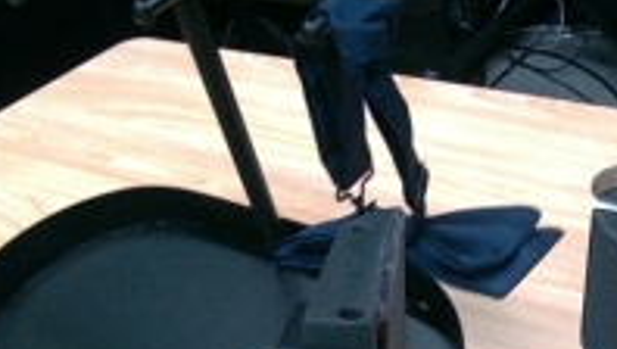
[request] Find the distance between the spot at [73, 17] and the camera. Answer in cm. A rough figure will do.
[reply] 136 centimetres
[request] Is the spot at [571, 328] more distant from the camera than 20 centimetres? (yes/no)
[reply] Yes
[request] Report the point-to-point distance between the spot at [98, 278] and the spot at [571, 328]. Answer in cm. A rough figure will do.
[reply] 28 centimetres
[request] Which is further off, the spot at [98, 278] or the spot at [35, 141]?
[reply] The spot at [35, 141]
